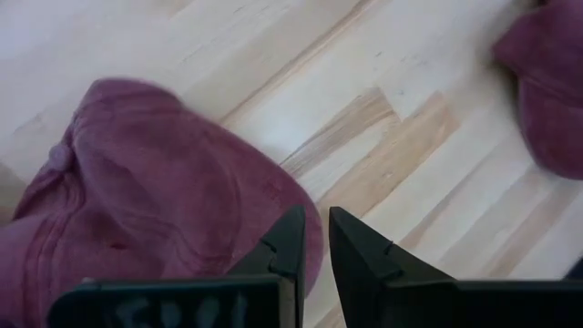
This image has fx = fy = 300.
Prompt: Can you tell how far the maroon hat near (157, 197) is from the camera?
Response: ~167 millimeters

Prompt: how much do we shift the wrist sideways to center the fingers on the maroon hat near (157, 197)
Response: 88 millimeters to the left

